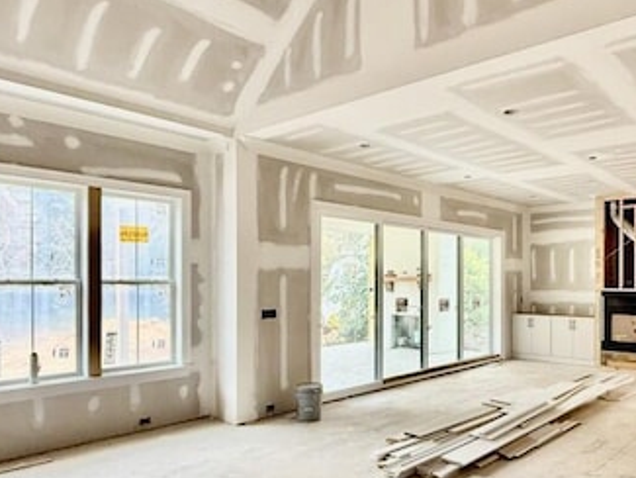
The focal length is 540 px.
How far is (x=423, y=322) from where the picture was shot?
7570 mm

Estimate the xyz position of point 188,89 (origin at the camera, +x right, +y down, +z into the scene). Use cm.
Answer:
(-102, -124, 489)

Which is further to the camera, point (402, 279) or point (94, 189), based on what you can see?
point (402, 279)

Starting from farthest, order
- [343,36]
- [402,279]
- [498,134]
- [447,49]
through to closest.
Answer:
[402,279] → [498,134] → [343,36] → [447,49]

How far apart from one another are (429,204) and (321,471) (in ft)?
15.1

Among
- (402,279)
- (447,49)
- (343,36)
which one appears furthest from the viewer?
(402,279)

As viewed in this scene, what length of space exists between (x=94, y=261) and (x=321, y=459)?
102 inches

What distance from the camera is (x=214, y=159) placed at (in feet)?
19.0

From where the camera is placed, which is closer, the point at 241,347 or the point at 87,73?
the point at 87,73

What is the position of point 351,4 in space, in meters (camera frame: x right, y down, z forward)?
(0.29, -1.74, 4.17)

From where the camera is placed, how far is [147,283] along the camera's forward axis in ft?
17.8

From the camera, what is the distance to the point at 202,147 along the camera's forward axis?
575 centimetres

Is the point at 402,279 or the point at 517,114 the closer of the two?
the point at 517,114

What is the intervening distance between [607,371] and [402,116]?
5638mm

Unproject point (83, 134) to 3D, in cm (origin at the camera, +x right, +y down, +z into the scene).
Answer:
(-192, -86, 508)

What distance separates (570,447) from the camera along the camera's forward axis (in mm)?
4147

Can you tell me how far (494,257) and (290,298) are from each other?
4.57 m

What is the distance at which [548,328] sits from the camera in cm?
870

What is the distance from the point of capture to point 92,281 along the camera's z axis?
5061mm

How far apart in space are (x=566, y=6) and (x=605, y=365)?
6.88 m

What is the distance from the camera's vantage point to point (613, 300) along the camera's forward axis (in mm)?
8033

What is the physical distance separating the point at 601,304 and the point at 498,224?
2191 millimetres

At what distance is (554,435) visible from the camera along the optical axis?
4.45m
